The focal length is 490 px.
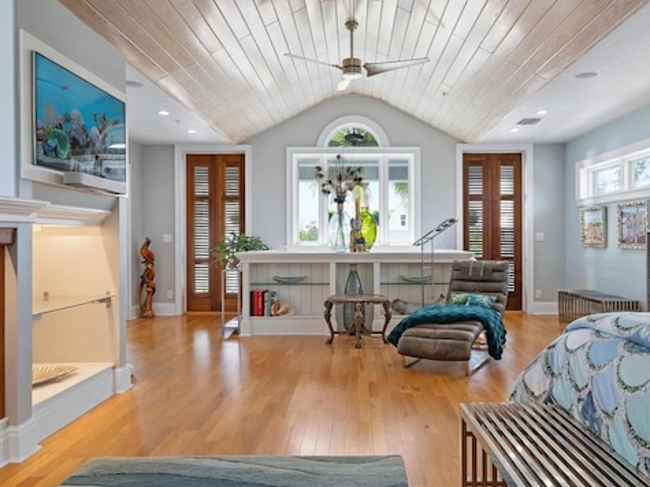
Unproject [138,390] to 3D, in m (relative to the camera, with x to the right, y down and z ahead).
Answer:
(-1.39, 1.11, 3.82)

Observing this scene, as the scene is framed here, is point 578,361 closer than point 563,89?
Yes

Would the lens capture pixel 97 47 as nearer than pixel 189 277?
Yes

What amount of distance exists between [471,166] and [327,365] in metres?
4.42

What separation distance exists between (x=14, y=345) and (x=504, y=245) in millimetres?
6455

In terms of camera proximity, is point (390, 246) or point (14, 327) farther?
point (390, 246)

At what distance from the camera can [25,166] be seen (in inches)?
108

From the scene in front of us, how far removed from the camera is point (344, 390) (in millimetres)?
3657

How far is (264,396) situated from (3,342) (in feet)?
5.38

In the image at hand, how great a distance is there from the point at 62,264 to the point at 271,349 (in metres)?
2.13

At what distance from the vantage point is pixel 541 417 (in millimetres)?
1958

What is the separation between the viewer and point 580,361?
1939 millimetres

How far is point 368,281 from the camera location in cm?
586

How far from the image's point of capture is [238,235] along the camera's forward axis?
23.1 feet

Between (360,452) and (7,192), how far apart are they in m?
2.31

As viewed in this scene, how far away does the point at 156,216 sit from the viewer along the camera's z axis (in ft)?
25.0

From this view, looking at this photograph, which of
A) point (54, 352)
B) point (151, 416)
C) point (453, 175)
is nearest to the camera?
point (151, 416)

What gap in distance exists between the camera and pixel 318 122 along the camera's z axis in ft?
24.7

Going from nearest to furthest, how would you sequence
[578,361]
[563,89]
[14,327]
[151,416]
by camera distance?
[578,361] < [14,327] < [151,416] < [563,89]

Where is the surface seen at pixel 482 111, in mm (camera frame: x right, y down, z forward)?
(1888, -1582, 5789)

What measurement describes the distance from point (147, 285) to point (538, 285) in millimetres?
5818

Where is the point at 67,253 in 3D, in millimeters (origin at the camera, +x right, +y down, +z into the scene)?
(-1929, 76, 3832)

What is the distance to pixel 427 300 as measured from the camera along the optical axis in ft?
19.2
